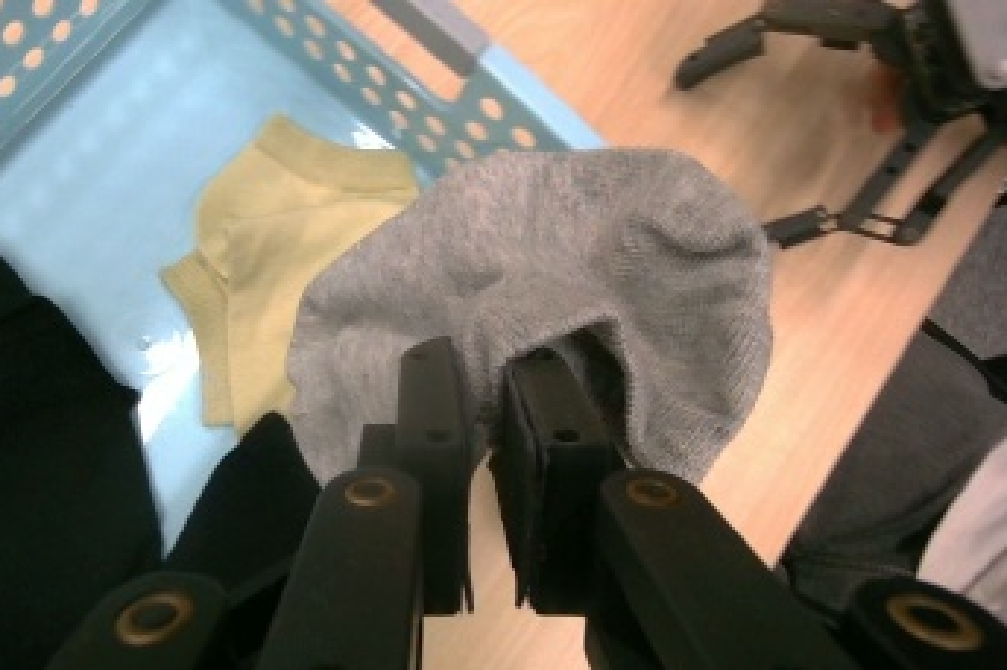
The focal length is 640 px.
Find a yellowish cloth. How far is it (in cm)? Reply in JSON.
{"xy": [305, 194], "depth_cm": 26.8}
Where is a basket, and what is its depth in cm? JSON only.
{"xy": [24, 124], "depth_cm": 25.0}
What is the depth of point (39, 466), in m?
0.23
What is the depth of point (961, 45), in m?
0.24
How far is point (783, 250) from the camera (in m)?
0.32
